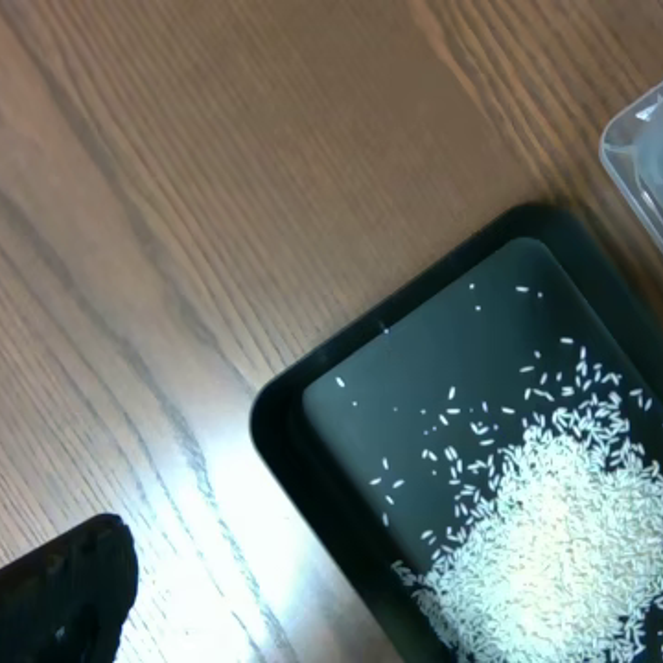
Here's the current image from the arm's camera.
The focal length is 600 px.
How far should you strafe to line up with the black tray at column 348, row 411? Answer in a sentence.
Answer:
The side-to-side move that centers the gripper on the black tray is 2.5 centimetres to the left.
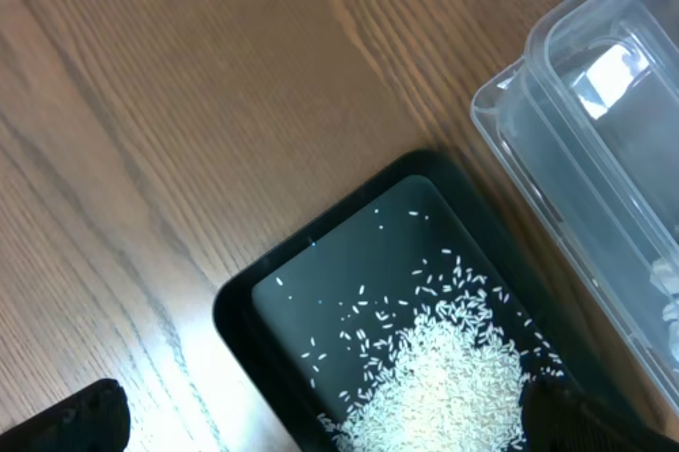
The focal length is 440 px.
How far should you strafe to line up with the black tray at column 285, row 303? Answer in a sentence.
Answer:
The side-to-side move that centers the gripper on the black tray is 2.5 centimetres to the left.
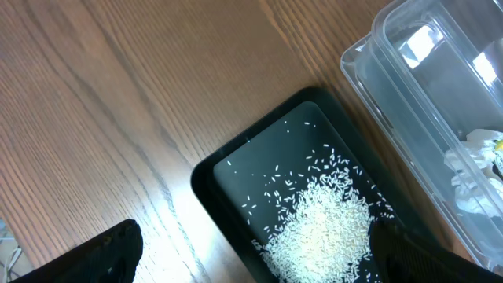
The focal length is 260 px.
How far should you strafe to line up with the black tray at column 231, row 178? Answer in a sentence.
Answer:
The side-to-side move that centers the gripper on the black tray is 2.7 centimetres to the left.
